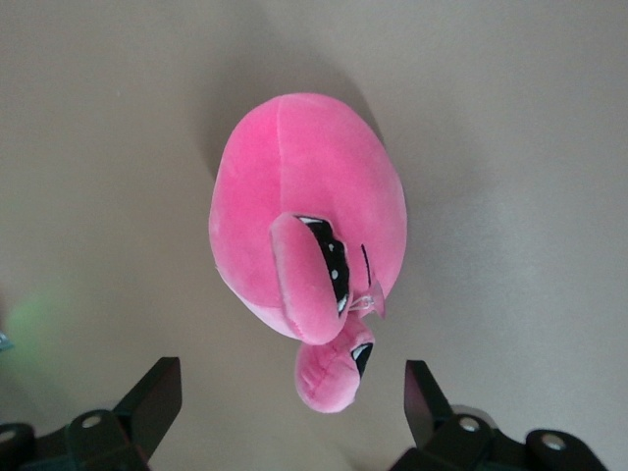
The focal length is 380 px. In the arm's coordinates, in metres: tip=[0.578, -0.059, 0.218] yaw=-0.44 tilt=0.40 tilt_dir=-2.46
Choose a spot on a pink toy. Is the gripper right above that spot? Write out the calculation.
Pink toy: pixel (308, 216)
Spot straight below the gripper: (344, 213)
Gap right in the image ≈ -0.002 m
Gap up in the image ≈ 0.058 m
Image right, in the arm's axes = (cos(yaw), sin(yaw)) = (cos(-0.44), sin(-0.44)) = (0.905, -0.426)
Image up, in the arm's axes = (-sin(yaw), cos(yaw)) = (0.426, 0.905)
Move = gap right × image right + gap up × image up = -0.002 × (0.905, -0.426) + 0.058 × (0.426, 0.905) = (0.023, 0.053) m
New position = tip + move = (0.578, -0.059) + (0.023, 0.053) = (0.601, -0.006) m
Length of the move = √(0.023² + 0.053²) = 0.058 m
Lined up (within 0.02 m)? 0.058 ≥ 0.02, so no
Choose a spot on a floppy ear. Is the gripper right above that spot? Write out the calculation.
Floppy ear: pixel (315, 319)
Spot straight below the gripper: (344, 213)
Gap right in the image ≈ 0.008 m (measured in the arm's xy plane; from this camera angle, the point appears left of the landing spot)
Gap up in the image ≈ 0.026 m (measured in the arm's xy plane; from this camera angle, the point appears below the landing spot)
Image right, in the arm's axes = (cos(yaw), sin(yaw)) = (cos(-0.44), sin(-0.44)) = (0.905, -0.426)
Image up, in the arm's axes = (-sin(yaw), cos(yaw)) = (0.426, 0.905)
Move = gap right × image right + gap up × image up = 0.008 × (0.905, -0.426) + 0.026 × (0.426, 0.905) = (0.018, 0.020) m
New position = tip + move = (0.578, -0.059) + (0.018, 0.020) = (0.596, -0.039) m
Length of the move = √(0.018² + 0.020²) = 0.027 m
Lined up (within 0.02 m)? 0.027 ≥ 0.02, so no
